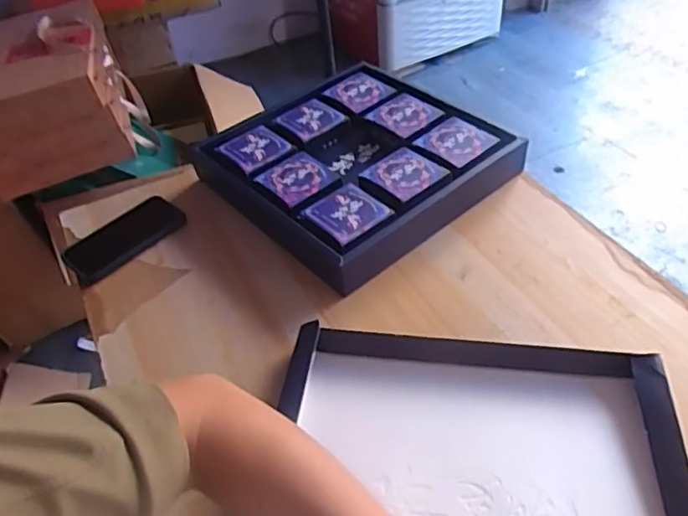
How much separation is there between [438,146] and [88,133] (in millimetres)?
807

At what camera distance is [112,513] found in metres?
0.362

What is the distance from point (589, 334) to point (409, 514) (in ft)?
0.942

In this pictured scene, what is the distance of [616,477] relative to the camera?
53.3cm

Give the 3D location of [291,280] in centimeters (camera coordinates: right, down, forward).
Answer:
(-6.6, 2.8, 75.3)

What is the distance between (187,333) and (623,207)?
176.1cm

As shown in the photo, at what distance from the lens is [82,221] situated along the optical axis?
2.785 ft

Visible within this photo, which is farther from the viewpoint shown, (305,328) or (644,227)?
(644,227)

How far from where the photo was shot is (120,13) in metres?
1.967

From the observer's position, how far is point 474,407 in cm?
59.9

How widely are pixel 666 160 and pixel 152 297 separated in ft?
6.924

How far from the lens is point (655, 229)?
195.4 cm

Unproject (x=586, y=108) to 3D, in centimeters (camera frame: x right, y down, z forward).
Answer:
(102.4, -63.1, 252.6)

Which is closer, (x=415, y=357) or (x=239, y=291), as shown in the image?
(x=415, y=357)

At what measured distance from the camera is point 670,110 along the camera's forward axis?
248.4 cm

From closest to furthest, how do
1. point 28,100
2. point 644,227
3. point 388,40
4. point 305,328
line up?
point 305,328
point 28,100
point 644,227
point 388,40

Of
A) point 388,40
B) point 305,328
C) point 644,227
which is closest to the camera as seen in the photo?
point 305,328

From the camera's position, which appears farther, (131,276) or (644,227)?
(644,227)

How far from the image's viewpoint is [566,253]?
745 mm

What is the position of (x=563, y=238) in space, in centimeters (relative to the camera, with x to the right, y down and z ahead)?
(28.1, -2.5, 76.4)

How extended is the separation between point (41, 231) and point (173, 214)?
0.769 meters

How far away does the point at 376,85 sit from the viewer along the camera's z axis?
95.7 cm

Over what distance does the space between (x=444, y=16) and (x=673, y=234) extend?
134.9 centimetres
